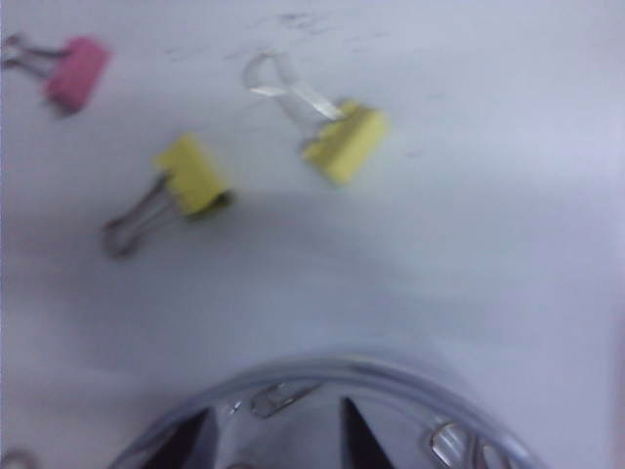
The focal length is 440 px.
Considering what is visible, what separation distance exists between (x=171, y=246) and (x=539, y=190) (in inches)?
4.75

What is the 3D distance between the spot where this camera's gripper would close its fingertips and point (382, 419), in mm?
49

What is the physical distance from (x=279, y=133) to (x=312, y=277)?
52mm

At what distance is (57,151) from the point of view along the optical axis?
0.168 metres

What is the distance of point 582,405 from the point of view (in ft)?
0.405

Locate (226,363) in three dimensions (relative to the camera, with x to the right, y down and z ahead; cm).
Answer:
(-3.0, 4.1, 14.2)

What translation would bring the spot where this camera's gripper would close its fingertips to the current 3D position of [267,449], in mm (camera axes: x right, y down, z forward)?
(-7, 27, 40)

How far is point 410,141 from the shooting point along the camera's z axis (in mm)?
145

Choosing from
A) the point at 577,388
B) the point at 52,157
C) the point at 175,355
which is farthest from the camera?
the point at 52,157

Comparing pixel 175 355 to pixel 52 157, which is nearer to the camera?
pixel 175 355

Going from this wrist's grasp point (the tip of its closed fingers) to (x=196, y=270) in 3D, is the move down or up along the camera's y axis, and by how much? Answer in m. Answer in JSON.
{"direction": "up", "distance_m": 0.026}

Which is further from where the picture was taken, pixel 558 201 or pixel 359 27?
pixel 359 27

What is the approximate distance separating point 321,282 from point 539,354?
0.067m

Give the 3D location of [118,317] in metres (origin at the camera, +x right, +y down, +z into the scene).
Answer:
(-0.069, 0.028, 0.152)

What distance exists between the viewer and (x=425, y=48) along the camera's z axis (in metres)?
0.150

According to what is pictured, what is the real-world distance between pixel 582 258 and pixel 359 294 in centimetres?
6.6

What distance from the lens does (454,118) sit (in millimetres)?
144

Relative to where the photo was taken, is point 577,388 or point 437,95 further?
point 437,95

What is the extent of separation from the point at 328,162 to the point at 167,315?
7.4cm

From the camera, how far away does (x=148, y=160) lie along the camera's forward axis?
6.33 inches

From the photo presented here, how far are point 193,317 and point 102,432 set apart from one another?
0.156 feet

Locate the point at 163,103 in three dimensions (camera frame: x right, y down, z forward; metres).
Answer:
(-0.058, -0.049, 0.164)

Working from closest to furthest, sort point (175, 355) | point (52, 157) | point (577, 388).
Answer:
point (577, 388)
point (175, 355)
point (52, 157)

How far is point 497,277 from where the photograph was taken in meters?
0.133

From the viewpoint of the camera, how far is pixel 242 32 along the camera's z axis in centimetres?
16.4

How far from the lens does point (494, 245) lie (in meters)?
0.135

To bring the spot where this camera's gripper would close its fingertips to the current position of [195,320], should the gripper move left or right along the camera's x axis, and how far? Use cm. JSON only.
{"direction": "left", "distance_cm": 3.2}
